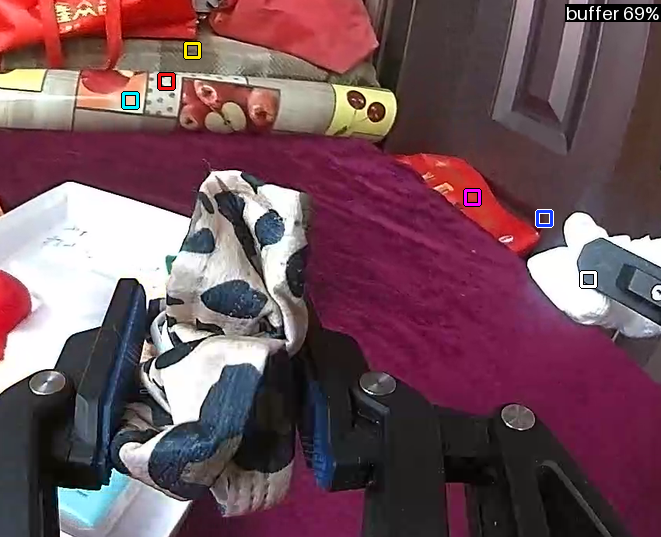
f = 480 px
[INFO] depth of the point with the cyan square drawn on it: 62.9 cm.
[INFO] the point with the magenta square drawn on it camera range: 94.8 cm.
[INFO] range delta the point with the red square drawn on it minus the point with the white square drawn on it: 48.6 cm.
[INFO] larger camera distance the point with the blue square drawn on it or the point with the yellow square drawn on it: The point with the blue square drawn on it.
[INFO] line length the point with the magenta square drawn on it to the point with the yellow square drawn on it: 61.5 cm.
